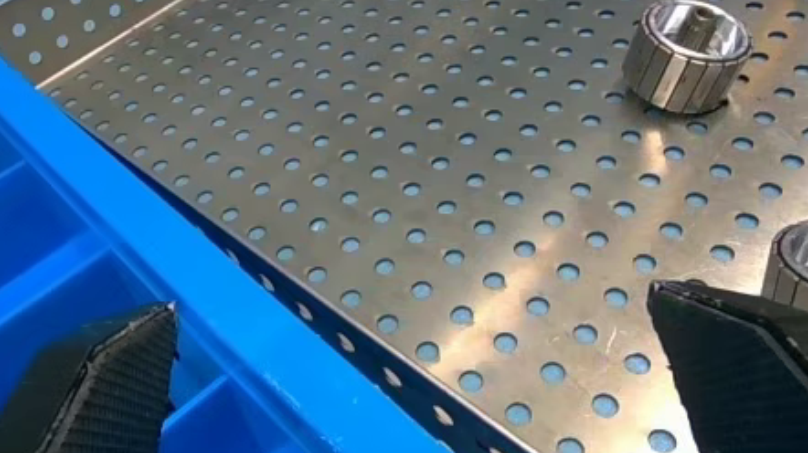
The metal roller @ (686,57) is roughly 4.3 cm across.
